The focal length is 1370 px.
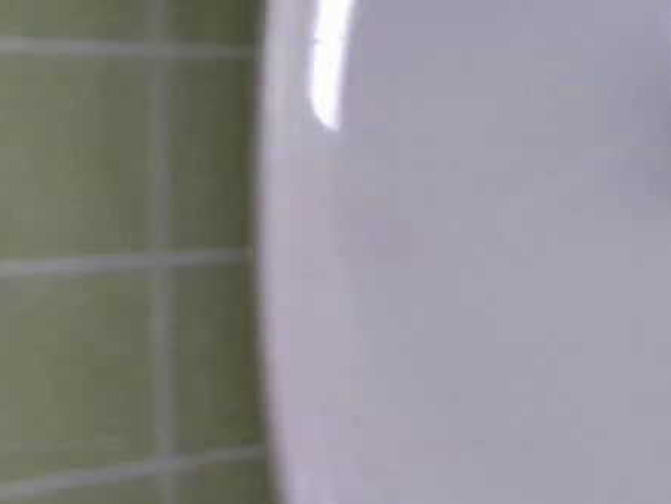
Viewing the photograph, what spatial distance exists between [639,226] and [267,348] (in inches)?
4.20

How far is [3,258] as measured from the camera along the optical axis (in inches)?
10.05

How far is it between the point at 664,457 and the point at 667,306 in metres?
0.04

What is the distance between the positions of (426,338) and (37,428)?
0.08 m

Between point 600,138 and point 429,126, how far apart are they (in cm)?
4.6

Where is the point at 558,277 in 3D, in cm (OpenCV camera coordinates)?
(5.0, 0.6, 30.6)

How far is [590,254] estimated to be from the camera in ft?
1.02

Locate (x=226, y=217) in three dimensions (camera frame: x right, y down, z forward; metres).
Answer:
(-0.022, -0.007, 0.277)

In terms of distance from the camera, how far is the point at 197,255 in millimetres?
274

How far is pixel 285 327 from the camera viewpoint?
0.851 ft

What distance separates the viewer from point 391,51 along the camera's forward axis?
0.28 metres

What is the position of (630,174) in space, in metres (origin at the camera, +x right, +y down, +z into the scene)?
(0.068, -0.018, 0.317)

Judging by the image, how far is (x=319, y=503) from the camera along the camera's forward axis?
261 mm

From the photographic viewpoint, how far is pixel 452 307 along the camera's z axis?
291 millimetres

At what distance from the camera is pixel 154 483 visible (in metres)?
0.27

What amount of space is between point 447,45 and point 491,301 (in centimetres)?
5.5

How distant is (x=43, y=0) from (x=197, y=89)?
1.32 inches

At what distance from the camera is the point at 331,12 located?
276 mm
